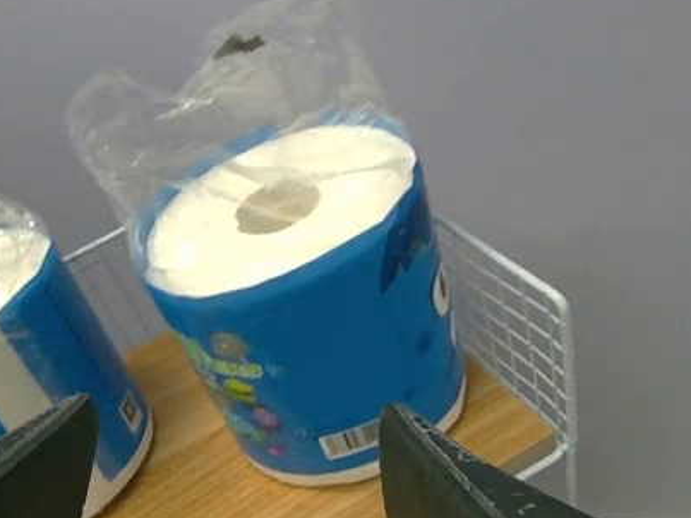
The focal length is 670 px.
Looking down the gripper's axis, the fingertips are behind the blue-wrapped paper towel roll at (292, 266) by 68 millimetres.
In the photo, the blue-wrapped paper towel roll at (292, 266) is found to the right of the gripper.
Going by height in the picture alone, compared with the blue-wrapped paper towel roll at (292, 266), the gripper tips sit lower.
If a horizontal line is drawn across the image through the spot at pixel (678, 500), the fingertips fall above it.
